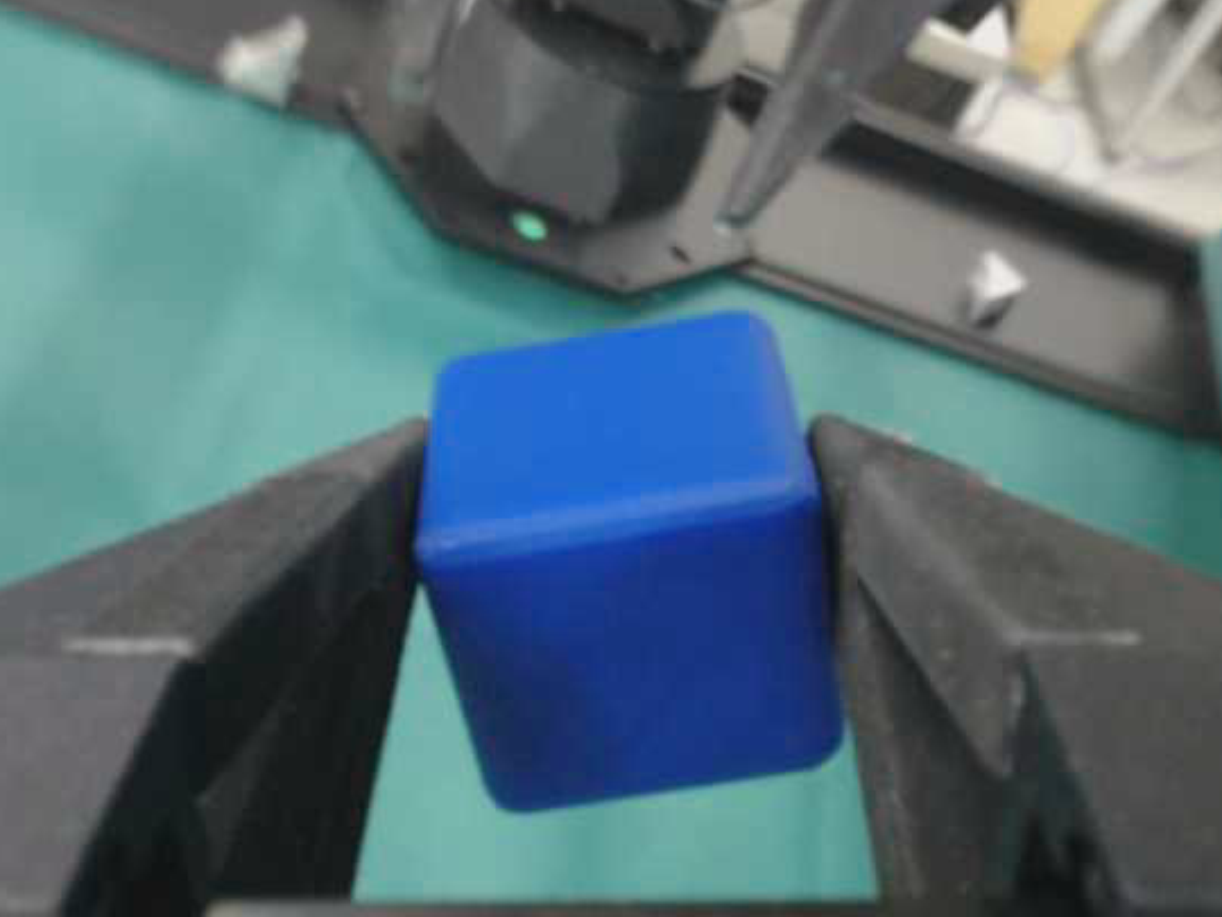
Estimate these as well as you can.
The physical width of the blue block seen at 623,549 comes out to 37 mm.
